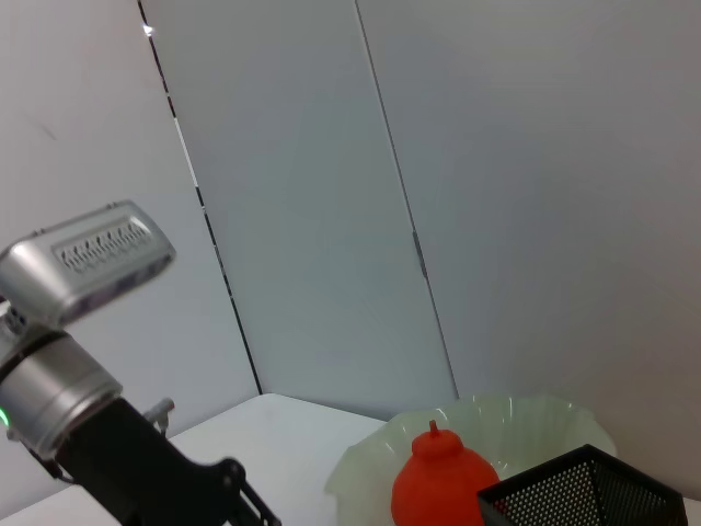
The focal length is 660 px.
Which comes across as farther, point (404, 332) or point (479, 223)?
point (404, 332)

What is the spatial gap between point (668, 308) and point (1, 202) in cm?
72.9

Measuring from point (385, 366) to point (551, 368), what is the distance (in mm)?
228

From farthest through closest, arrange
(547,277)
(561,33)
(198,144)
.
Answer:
1. (198,144)
2. (547,277)
3. (561,33)

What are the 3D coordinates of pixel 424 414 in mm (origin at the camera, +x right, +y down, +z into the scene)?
(60, 137, 605)

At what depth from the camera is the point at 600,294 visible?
501 millimetres

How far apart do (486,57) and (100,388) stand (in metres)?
0.368

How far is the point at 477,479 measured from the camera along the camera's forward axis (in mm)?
483

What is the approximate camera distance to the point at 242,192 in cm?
86.5

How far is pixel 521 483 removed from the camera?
13.88 inches

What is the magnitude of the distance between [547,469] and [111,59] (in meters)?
0.776

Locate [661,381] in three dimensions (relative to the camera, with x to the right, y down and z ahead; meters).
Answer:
(0.219, 0.085, 0.483)

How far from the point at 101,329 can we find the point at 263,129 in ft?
1.101

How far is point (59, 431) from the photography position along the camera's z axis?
0.329 meters

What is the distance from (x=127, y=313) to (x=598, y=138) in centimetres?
64.7

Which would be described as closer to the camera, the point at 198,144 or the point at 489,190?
the point at 489,190

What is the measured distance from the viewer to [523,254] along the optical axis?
21.55 inches

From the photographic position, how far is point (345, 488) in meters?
0.534

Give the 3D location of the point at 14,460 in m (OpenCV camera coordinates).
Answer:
(-0.409, 0.234, 0.798)

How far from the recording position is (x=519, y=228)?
54.2cm

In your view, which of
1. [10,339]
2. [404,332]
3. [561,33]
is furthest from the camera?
[404,332]

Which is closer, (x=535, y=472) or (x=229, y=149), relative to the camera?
(x=535, y=472)

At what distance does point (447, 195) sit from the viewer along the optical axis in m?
0.594
